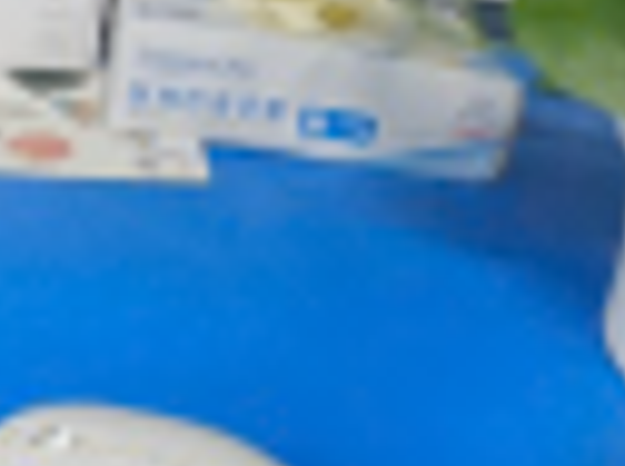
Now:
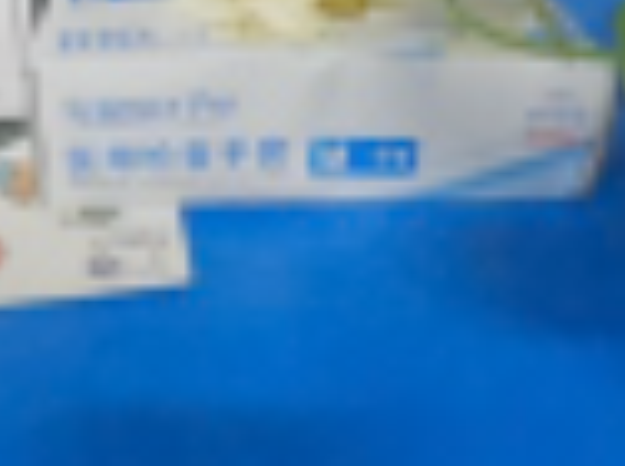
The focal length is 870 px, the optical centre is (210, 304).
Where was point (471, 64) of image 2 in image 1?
[421, 70]
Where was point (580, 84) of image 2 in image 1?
[495, 96]
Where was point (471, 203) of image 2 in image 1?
[410, 171]
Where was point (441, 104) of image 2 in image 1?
[397, 95]
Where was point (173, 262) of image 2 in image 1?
[196, 172]
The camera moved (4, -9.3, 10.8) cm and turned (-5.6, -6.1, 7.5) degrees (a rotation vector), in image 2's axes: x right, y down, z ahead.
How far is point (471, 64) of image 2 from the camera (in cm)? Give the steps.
Same point in image 1: (421, 70)
Lens distortion: too large to triangulate
Depth: about 29.7 cm
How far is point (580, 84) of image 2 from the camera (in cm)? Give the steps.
Same point in image 1: (495, 96)
Lens distortion: too large to triangulate
Depth: about 30.2 cm
